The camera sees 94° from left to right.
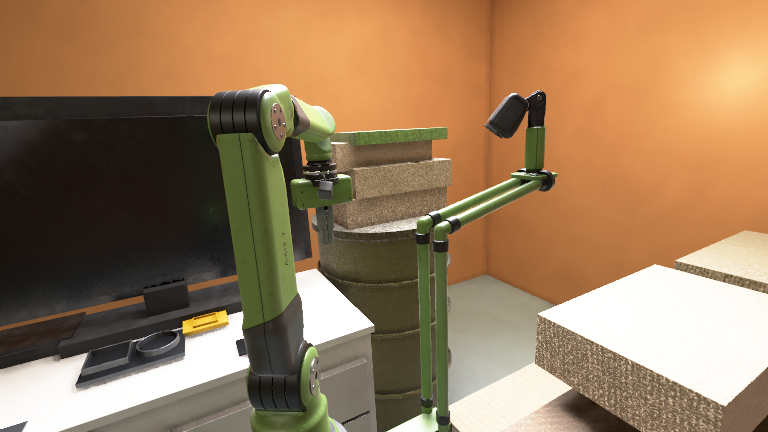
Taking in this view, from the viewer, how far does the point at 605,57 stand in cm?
216.6

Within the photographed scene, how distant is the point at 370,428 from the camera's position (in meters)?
1.166

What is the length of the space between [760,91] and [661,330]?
151.6 centimetres

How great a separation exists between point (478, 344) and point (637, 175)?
141.1 cm

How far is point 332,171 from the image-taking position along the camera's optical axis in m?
0.668

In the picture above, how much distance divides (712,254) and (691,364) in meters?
0.829

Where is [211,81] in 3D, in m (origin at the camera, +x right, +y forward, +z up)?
(-0.976, 2.020, 0.761)

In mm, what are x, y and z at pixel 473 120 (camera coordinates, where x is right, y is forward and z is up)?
(748, 2984, 798)

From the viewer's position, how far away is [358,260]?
1.444 m

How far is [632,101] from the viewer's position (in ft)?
6.811

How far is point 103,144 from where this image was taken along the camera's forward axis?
1.044 metres

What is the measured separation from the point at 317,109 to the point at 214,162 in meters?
0.701

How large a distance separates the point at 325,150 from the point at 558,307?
0.796 metres

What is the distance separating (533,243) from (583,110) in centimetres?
105.4

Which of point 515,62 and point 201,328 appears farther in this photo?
point 515,62

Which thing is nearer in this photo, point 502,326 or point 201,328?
point 201,328

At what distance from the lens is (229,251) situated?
1.269m

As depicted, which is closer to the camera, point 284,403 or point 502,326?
point 284,403

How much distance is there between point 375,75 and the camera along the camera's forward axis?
2.490m

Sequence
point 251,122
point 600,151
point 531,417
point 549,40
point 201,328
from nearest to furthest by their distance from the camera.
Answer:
point 251,122 → point 531,417 → point 201,328 → point 600,151 → point 549,40

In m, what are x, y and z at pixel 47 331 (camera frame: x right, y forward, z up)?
(-1.026, 1.089, -0.352)

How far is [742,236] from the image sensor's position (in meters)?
1.503

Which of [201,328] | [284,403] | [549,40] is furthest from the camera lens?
[549,40]
